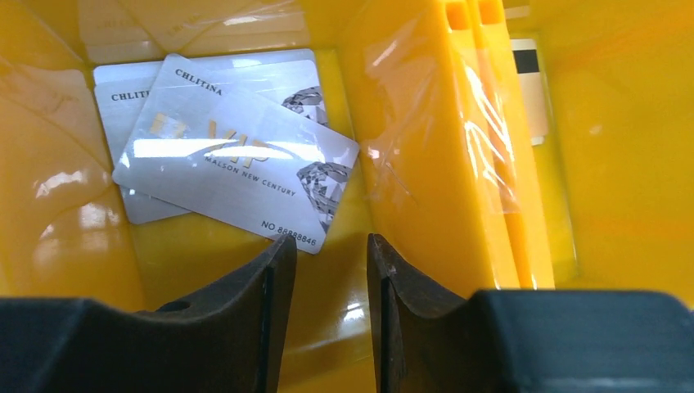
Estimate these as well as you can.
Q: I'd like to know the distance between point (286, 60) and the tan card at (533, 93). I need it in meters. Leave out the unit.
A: 0.134
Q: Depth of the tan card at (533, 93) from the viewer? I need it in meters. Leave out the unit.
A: 0.193
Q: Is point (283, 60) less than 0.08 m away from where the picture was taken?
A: no
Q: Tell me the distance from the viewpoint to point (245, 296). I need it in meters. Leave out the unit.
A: 0.080
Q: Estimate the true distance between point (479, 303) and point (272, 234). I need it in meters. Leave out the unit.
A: 0.122
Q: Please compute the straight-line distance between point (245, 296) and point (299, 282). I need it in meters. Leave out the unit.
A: 0.075
